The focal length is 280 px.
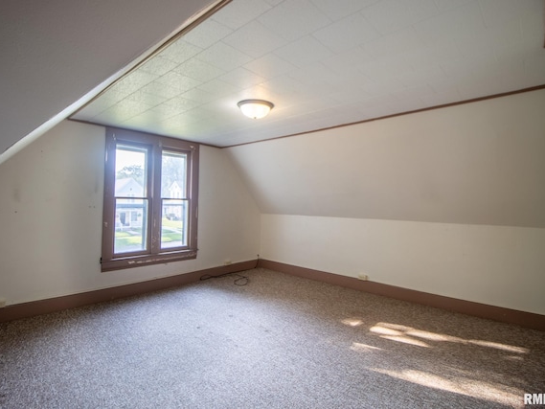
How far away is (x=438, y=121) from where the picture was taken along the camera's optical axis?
2.93 metres

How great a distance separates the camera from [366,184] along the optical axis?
13.2 feet

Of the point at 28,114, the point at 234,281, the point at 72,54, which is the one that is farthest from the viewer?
the point at 234,281

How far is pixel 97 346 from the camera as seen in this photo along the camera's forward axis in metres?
2.56

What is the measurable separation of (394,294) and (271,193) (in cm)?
257

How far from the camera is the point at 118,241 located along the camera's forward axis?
12.8 feet

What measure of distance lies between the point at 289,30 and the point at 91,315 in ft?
11.6

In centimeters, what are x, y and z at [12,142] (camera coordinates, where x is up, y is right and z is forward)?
(32, -134, 142)

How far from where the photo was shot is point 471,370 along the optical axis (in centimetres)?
242

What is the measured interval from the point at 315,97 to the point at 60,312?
371cm

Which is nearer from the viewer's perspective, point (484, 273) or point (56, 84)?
point (56, 84)

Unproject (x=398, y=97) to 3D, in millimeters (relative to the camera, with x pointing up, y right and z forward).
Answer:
(978, 1148, 2634)

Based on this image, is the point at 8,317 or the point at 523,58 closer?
the point at 523,58

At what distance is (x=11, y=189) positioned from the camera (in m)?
3.03

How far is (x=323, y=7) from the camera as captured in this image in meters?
1.47

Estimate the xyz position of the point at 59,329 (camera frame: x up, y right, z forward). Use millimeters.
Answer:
(-1276, -2183, 2845)

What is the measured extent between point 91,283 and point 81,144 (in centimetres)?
178

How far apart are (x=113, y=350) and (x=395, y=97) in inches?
135

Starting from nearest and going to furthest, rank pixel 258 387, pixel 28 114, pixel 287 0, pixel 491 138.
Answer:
pixel 28 114, pixel 287 0, pixel 258 387, pixel 491 138

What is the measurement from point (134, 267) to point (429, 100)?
13.5 ft

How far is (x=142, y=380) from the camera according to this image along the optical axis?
2109 millimetres

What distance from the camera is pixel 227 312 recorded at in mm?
3456
